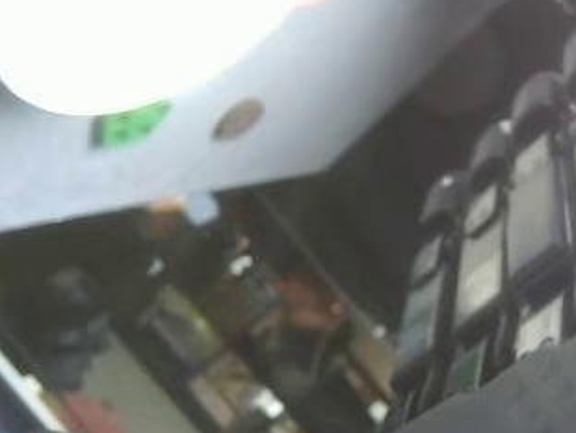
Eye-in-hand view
**Question:** Estimate the camera's range to point column 142, row 121.
**Answer:** 16.8 inches

**Question:** Tell me the distance from the viewpoint to point column 478, row 30.
**Answer:** 31.0 inches

**Question:** Give me the range from the camera to point column 145, row 149.
**Answer:** 18.8 inches

